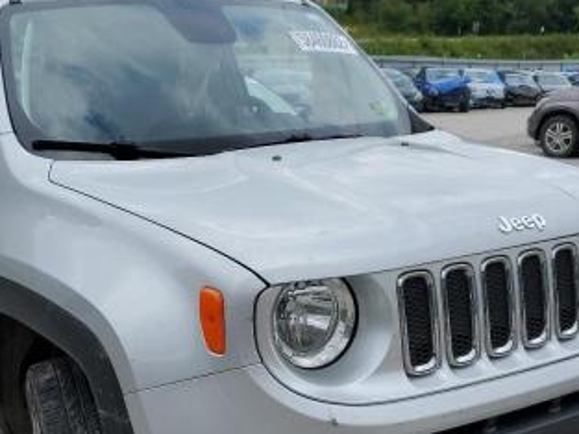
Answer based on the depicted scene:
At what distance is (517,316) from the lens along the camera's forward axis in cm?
259

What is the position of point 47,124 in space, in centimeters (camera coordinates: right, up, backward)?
(-79, 30, -320)

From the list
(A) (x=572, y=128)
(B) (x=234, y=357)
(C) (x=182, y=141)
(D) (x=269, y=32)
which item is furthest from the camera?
(A) (x=572, y=128)

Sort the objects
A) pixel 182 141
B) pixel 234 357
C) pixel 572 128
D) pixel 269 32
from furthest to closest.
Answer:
pixel 572 128
pixel 269 32
pixel 182 141
pixel 234 357

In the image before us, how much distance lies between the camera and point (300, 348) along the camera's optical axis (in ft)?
7.70

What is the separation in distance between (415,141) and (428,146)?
150mm

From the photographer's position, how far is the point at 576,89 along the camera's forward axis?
16099 mm

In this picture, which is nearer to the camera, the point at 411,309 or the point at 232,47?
the point at 411,309

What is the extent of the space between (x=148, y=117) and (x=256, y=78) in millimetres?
550

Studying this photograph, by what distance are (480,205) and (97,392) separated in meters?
1.14

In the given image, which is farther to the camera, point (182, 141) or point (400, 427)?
point (182, 141)

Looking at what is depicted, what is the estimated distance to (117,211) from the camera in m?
2.64

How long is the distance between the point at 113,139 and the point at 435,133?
4.44 feet

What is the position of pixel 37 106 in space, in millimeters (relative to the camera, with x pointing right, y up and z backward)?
(-835, 368, -3245)

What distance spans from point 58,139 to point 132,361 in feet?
3.44

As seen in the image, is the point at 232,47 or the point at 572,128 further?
the point at 572,128

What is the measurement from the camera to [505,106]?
3620cm

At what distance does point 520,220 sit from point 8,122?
5.44ft

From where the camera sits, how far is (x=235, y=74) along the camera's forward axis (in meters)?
3.62

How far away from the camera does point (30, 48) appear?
3.40 metres

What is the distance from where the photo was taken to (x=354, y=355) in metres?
2.36

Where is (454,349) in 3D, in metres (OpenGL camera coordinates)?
(0.41, -0.33, -2.46)

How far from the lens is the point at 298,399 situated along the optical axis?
2.25m
